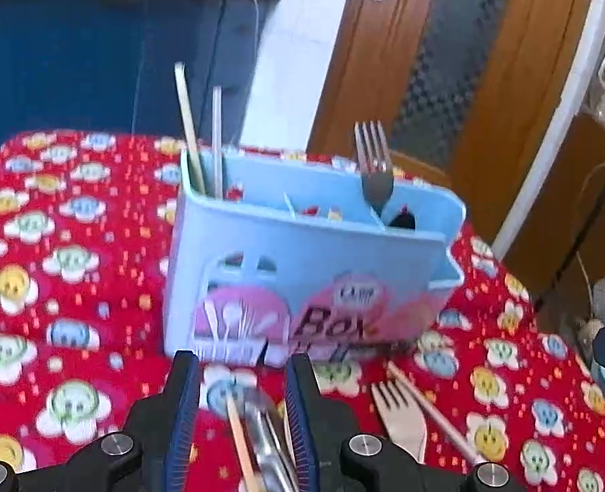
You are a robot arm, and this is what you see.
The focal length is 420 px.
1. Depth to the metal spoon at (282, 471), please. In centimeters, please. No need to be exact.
19 cm
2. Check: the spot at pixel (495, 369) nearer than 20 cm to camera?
Nope
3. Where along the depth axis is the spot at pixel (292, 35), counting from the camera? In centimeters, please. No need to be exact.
148 cm
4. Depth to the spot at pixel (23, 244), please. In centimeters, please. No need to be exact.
26 cm
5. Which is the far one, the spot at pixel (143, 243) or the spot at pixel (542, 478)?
The spot at pixel (143, 243)
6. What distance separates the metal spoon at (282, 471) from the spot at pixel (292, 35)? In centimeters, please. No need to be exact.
158 cm
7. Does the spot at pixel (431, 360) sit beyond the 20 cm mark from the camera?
Yep
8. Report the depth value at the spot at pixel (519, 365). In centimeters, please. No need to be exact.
32 cm
